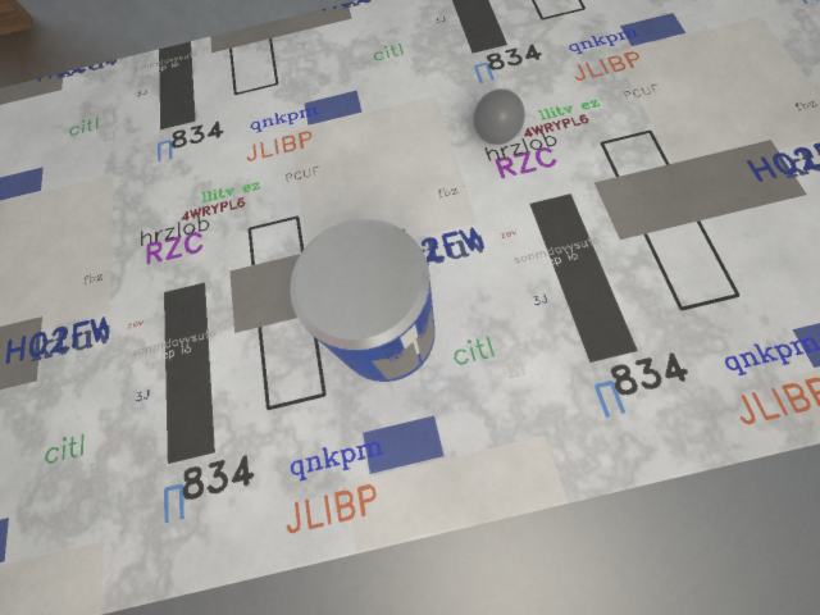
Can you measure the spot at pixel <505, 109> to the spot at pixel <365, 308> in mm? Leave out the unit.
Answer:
220
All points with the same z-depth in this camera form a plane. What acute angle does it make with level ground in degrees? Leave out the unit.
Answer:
20
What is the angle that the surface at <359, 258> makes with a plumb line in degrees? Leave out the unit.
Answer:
90
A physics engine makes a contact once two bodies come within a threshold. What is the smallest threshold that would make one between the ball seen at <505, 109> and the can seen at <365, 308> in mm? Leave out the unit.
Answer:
145
